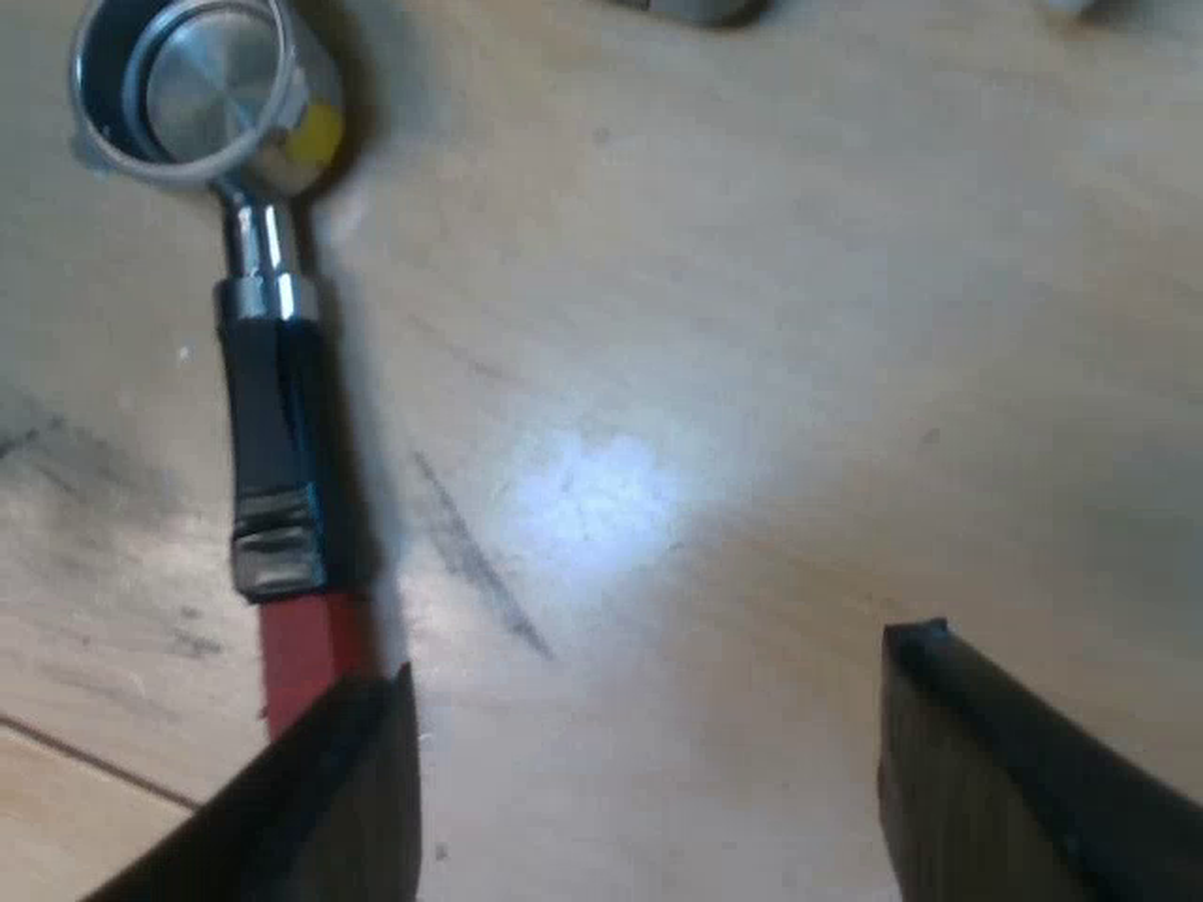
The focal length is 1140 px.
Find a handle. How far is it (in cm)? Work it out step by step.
Location: (290, 553)
Edge pixels: (278, 320), (294, 596)
Span in pixels = √((294 - 278)² + (596 - 320)²) = 276 px
Actual span ≈ 7.0 cm
Depth = focal length · actual span / span in pixels = 1140 · 7.0 / 276 = 28.9 cm
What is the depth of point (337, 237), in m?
0.313
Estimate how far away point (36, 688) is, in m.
0.326
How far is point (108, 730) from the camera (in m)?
0.324
